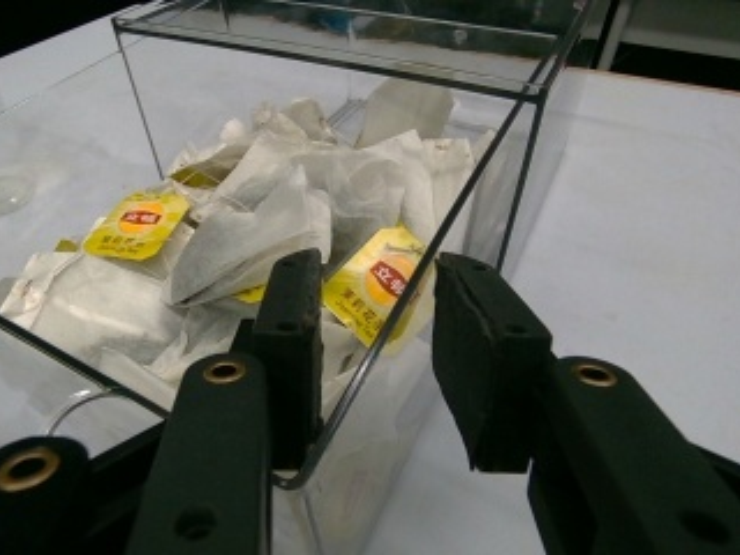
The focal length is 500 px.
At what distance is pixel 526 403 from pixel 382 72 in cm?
10.4

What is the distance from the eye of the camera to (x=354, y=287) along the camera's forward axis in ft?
0.478

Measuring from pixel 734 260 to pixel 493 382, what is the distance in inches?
9.34

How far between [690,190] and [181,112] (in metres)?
0.275

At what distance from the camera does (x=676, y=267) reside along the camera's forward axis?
0.815ft

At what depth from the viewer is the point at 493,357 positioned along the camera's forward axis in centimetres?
7.5

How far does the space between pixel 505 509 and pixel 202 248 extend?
0.426 feet

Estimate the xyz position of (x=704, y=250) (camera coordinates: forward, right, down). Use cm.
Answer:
(25.8, 16.4, -1.3)

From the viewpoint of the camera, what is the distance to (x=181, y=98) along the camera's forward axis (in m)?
0.194

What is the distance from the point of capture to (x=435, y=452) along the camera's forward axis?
0.582ft

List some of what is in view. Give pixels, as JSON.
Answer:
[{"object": "box wall", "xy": [449, 209]}, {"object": "yellow tag", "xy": [380, 283]}]

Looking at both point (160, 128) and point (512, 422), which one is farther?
point (160, 128)

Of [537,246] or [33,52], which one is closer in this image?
[537,246]

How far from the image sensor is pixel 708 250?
258 millimetres

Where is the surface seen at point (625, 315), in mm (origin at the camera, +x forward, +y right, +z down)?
(226, 111, 17)

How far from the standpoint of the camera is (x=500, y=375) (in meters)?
0.075

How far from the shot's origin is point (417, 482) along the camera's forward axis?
6.67 inches

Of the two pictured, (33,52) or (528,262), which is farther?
(33,52)
